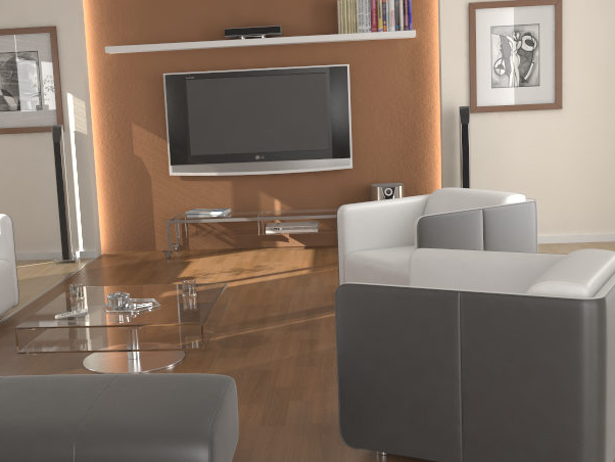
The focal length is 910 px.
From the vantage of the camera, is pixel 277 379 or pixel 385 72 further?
pixel 385 72

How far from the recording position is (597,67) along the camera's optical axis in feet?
24.4

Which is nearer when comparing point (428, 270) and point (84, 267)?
point (428, 270)

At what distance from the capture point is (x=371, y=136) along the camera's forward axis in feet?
25.7

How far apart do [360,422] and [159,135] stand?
5.10 meters

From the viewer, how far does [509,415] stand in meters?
3.01

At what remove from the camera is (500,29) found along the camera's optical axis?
7.40m

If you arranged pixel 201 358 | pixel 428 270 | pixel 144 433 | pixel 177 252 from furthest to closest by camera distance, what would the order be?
pixel 177 252, pixel 201 358, pixel 428 270, pixel 144 433

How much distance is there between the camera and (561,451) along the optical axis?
2.95 metres

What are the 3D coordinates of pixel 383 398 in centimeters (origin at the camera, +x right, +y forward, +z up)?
(27, 321, -59)

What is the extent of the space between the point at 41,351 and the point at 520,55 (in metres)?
4.79

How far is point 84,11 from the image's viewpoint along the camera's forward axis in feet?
25.5

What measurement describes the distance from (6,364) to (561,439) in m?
2.96

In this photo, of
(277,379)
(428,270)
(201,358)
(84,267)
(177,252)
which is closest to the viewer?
(428,270)

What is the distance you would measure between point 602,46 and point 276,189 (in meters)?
2.92

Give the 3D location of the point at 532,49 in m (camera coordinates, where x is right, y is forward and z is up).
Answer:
(1.82, 7.42, 1.47)

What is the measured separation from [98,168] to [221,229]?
1223 mm

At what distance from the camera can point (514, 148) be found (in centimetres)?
755

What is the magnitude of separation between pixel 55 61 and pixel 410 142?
10.1 ft

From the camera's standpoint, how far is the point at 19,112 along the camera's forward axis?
7666 mm

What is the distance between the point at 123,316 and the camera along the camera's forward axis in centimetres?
437

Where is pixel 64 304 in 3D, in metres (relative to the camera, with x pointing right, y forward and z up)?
(-1.27, 4.69, -0.38)

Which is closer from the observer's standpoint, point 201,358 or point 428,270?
point 428,270
